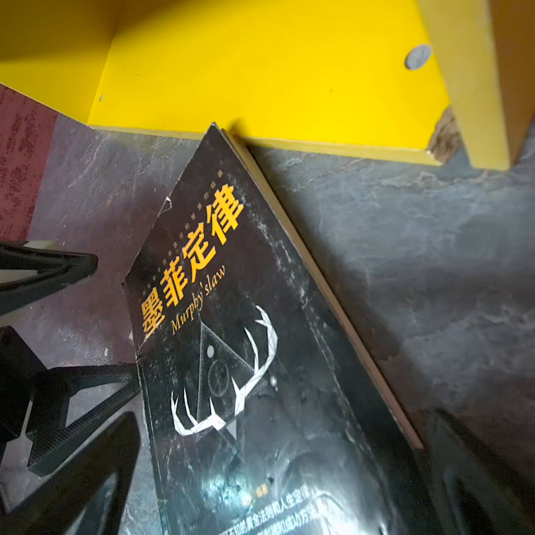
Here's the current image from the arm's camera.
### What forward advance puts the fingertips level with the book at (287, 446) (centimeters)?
1.4 centimeters

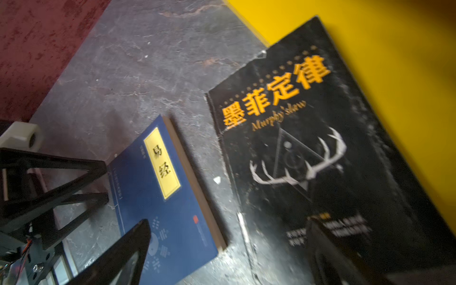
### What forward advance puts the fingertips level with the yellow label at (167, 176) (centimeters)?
10.5 centimeters

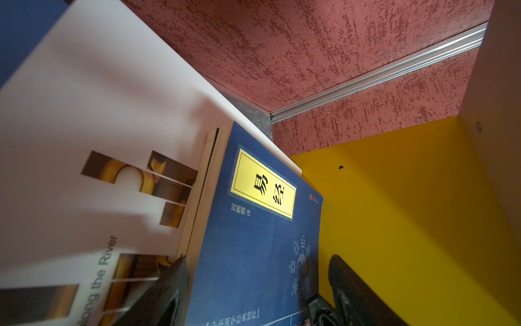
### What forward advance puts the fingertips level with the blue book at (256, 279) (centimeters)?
2.1 centimeters

